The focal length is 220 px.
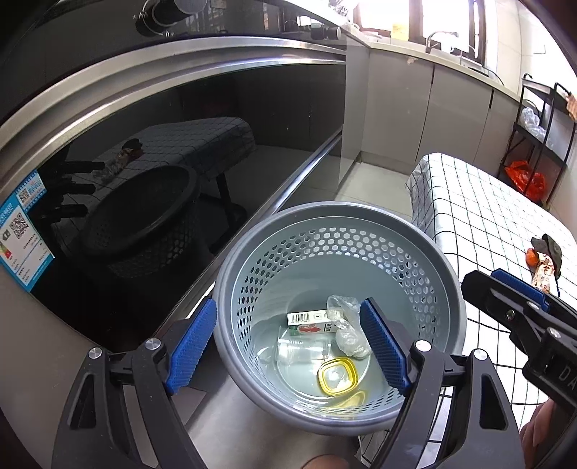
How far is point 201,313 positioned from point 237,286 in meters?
0.137

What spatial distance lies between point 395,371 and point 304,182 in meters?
0.545

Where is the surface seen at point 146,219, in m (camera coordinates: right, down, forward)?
(-0.151, -0.023, 0.200)

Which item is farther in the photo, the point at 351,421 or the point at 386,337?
the point at 351,421

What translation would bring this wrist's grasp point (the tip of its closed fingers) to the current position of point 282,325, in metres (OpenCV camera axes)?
(-0.012, 0.122, 0.259)

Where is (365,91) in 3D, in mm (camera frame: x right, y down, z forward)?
(405, -790, 918)

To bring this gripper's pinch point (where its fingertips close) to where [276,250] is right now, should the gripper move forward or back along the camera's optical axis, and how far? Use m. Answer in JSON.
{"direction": "forward", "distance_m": 0.161}

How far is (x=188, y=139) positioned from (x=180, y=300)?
214mm

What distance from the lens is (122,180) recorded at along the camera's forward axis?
0.513 feet

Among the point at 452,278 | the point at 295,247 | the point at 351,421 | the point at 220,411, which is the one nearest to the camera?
the point at 351,421

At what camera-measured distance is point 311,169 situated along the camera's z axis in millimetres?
583

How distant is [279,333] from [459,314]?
0.305 metres

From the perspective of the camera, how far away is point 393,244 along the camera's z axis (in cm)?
27.8

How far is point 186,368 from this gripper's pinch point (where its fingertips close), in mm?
74

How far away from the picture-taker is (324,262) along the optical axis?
1.131 ft

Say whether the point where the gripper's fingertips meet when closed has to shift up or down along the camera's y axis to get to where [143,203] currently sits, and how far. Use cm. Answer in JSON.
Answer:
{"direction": "up", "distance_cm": 7.4}

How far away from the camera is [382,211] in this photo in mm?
270

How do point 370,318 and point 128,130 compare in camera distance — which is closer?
point 370,318

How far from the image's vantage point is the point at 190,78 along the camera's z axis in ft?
0.556

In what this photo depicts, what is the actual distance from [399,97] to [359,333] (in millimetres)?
1182

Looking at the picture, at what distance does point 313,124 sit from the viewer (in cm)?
49.7

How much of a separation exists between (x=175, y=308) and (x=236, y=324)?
122 millimetres

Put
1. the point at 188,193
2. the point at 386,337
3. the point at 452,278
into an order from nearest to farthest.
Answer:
the point at 386,337 < the point at 452,278 < the point at 188,193

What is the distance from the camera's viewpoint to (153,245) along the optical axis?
21.8cm

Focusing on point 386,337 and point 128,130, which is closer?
point 386,337

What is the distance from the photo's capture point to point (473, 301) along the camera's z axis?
86 millimetres

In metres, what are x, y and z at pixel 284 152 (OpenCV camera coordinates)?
(-0.008, -0.180, 0.420)
